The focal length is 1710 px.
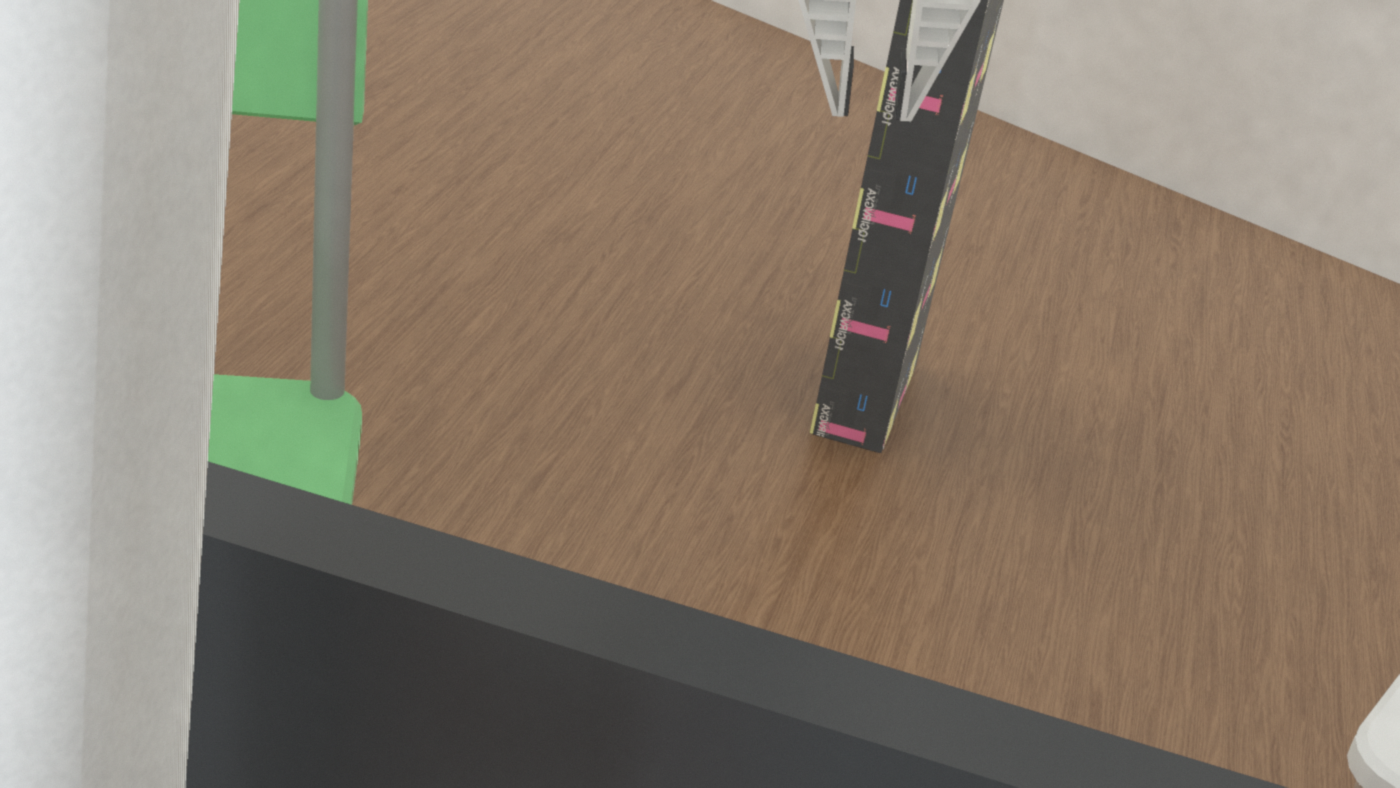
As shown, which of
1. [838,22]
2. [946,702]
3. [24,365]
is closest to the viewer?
[24,365]

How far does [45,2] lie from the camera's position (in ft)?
0.35

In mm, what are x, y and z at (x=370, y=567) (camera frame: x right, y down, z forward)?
(-59, 31, 303)

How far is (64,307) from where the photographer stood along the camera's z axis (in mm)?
116

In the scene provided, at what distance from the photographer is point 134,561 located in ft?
0.44

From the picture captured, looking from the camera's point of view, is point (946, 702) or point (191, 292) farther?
point (946, 702)

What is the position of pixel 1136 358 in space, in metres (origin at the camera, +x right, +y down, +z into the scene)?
(0.672, -0.055, 2.626)

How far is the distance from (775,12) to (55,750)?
11.919 feet

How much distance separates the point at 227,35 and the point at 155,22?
0.01 meters

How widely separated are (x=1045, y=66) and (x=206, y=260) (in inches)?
129.86

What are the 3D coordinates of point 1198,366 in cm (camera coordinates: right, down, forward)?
(77.0, -4.2, 263.2)

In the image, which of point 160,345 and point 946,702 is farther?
point 946,702

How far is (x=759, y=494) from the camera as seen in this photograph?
85.69 inches

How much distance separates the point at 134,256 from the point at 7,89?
0.02m

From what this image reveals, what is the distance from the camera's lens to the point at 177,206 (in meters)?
0.12

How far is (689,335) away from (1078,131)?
1.17 metres

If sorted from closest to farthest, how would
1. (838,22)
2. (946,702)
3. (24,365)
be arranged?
(24,365), (946,702), (838,22)

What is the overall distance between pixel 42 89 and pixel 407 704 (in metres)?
0.22

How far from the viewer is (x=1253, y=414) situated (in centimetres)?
252.9

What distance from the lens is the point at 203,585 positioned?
311mm

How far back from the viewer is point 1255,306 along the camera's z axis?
283.8 centimetres

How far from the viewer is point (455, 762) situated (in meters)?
0.31
